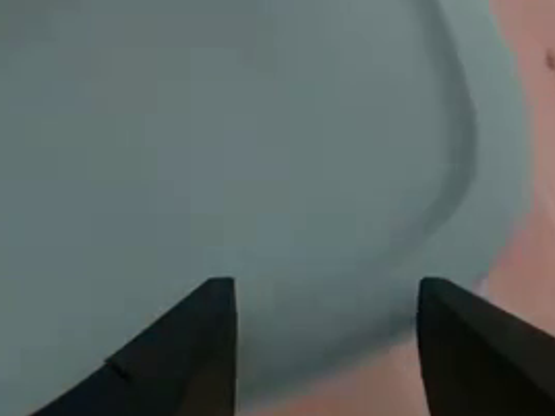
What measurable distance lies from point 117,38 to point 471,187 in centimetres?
9.3

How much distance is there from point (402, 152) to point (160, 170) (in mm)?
58

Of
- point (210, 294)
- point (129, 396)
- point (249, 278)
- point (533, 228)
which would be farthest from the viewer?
point (533, 228)

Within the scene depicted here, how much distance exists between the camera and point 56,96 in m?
0.16

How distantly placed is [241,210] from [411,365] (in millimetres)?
88

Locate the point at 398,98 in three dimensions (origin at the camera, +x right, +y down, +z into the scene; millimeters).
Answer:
(29, -27, 163)

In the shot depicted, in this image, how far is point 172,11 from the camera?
0.17 m

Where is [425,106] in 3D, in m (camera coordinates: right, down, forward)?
(0.035, -0.024, 0.161)

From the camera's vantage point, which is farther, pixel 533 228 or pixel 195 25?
pixel 533 228

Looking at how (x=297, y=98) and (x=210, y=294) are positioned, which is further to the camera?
(x=297, y=98)

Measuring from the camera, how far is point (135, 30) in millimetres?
167

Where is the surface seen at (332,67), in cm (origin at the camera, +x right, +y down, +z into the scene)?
(1.4, -3.5, 16.8)

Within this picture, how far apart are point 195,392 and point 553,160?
0.663 feet

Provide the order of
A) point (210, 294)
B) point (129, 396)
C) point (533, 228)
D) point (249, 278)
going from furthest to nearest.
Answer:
1. point (533, 228)
2. point (249, 278)
3. point (210, 294)
4. point (129, 396)

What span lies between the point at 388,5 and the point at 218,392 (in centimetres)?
11.7

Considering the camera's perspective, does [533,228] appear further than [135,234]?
Yes

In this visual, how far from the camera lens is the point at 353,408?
207 mm

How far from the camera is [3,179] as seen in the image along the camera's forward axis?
0.532 ft

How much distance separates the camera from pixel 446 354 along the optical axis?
92mm

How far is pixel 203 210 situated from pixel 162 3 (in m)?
0.05

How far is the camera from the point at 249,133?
0.541ft

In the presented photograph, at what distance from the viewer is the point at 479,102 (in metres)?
0.16

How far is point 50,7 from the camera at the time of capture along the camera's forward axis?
0.16 metres
